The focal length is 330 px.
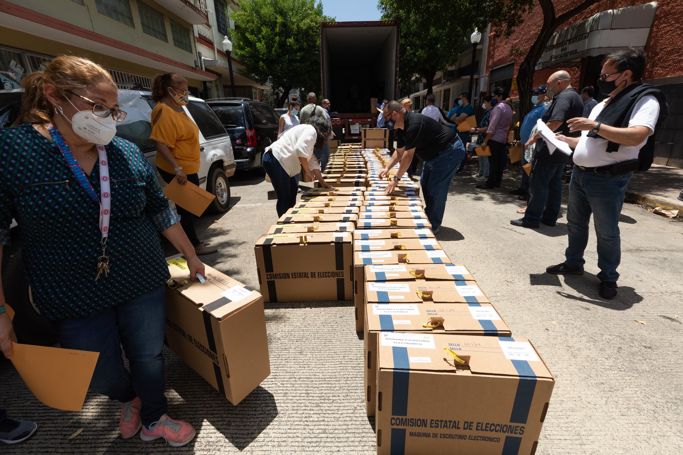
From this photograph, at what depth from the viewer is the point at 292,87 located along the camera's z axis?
21953 mm

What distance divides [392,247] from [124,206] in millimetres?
1851

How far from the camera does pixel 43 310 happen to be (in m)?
1.38

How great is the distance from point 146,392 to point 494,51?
19.7m

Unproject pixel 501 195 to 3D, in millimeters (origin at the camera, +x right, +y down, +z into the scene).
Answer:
(3291, -662, 6832)

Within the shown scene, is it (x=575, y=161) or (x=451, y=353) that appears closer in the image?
(x=451, y=353)

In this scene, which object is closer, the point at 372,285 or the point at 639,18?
the point at 372,285

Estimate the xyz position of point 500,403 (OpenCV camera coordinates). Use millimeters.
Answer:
(676, 750, 1421)

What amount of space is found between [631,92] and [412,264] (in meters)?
2.21

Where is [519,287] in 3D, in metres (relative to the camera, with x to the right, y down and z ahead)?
(1.77, 0.59, 3.30)

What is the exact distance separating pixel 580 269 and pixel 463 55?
27419 millimetres

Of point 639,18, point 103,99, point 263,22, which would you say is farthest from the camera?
point 263,22

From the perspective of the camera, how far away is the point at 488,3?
29.9ft

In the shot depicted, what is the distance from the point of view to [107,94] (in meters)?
1.37

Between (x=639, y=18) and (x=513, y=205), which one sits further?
(x=639, y=18)

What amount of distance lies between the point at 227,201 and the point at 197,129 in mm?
2463

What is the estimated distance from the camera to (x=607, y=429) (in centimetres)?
183

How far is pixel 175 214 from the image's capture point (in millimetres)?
1816

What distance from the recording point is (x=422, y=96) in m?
36.3

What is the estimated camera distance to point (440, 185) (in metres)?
4.46

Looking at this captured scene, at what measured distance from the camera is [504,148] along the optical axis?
6934 millimetres

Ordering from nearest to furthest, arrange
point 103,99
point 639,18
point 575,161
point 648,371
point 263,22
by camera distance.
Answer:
point 103,99, point 648,371, point 575,161, point 639,18, point 263,22

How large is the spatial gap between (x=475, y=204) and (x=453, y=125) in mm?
3312
